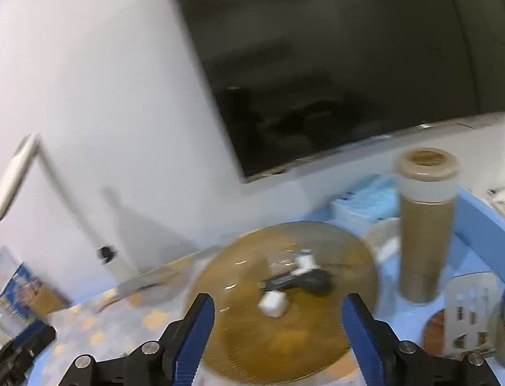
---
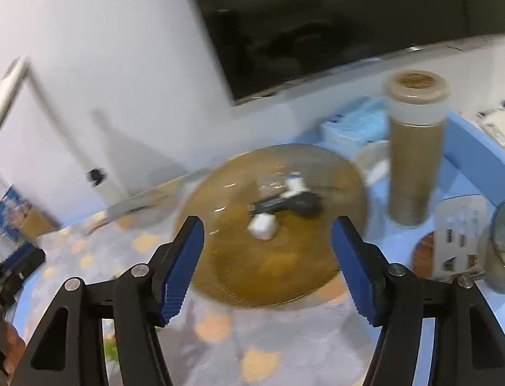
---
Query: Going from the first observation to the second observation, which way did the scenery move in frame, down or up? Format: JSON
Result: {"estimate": "up"}
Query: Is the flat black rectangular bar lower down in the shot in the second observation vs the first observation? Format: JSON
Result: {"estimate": "no"}
